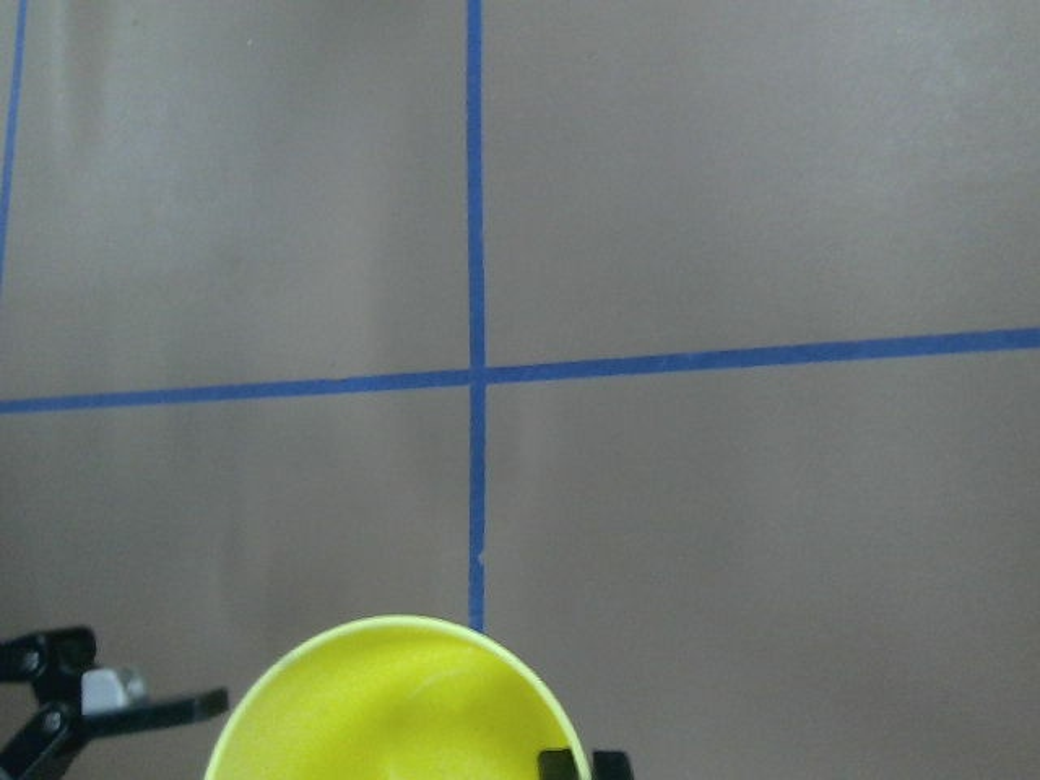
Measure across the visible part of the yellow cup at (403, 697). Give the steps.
Actual size ≈ 7.5 cm
Edge pixels: (244, 697), (554, 697)
Apparent size = 554 - 244 = 310 px
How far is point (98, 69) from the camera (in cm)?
58.4
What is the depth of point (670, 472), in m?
0.41
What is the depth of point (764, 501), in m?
0.40
